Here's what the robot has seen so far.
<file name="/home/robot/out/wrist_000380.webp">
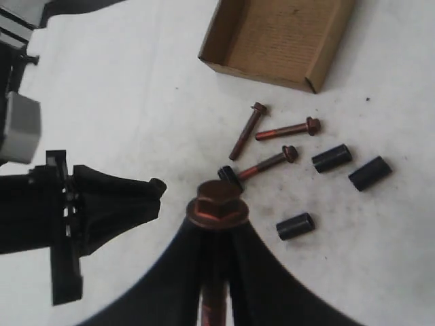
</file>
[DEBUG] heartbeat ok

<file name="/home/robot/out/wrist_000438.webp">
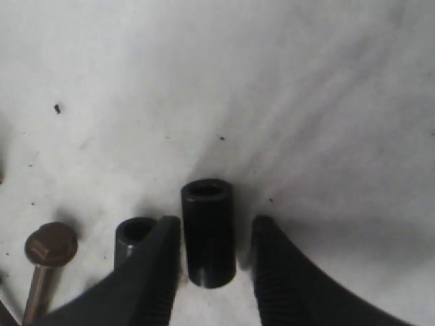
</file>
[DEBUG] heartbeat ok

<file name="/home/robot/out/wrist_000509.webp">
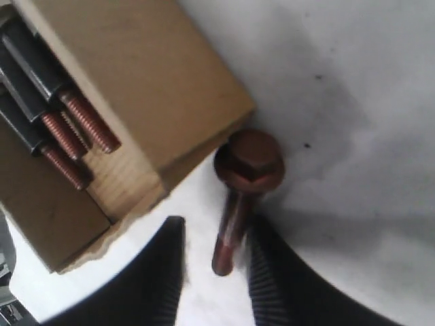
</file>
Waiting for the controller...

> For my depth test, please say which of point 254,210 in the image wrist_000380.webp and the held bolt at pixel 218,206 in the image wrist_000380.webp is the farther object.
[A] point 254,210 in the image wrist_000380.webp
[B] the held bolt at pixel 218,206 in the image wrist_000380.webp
A
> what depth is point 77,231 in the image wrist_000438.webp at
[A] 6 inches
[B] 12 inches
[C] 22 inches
A
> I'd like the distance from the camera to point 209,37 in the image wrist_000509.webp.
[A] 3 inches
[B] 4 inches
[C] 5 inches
B
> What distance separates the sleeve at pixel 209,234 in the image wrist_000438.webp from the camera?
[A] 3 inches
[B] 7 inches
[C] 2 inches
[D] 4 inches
D
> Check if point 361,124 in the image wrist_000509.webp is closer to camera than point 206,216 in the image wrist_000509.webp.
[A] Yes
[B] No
A
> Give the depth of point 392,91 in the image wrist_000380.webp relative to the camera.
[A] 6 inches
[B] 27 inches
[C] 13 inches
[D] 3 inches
C
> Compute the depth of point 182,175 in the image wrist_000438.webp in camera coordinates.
5 inches
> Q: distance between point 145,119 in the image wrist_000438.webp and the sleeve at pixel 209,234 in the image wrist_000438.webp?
2 inches
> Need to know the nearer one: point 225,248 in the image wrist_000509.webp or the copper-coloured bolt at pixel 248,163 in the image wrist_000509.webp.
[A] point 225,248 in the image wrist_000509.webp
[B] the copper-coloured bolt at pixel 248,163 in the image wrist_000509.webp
B
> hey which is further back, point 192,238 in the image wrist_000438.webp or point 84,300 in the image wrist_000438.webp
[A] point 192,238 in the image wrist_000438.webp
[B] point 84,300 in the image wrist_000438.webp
A
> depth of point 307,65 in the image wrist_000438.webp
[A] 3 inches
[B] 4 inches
B
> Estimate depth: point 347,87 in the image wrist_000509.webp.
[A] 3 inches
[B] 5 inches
A
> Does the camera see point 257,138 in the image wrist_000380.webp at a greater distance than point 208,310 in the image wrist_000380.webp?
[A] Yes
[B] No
A
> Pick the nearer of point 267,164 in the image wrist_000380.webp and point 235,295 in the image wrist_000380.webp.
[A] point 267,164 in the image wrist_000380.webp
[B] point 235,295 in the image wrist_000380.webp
B
